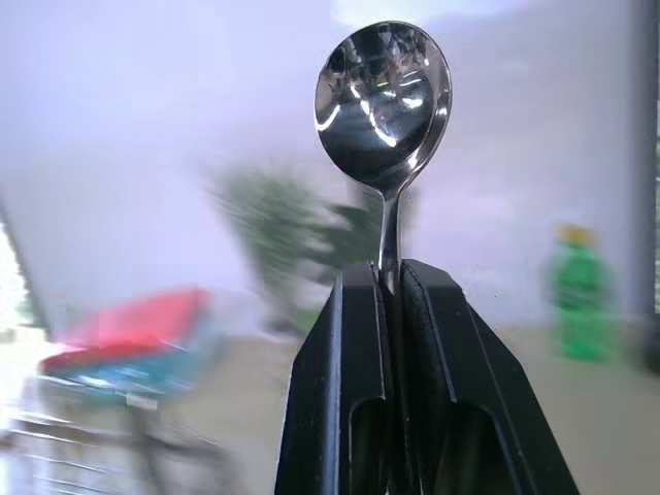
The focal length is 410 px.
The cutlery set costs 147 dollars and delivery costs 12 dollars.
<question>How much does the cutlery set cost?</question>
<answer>147 dollars</answer>
<question>Distance of the spoon near (384, 98) relative to pixel (382, 334)? Reply in plain English.</question>
<answer>Taking depth into account, pixel (382, 334) and the spoon near (384, 98) are 7.2cm apart.</answer>
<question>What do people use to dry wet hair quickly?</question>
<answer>A hair dryer</answer>
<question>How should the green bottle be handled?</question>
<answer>Grip gently, keep upright</answer>
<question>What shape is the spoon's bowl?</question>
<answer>Rounded oval</answer>
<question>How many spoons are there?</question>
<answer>One</answer>
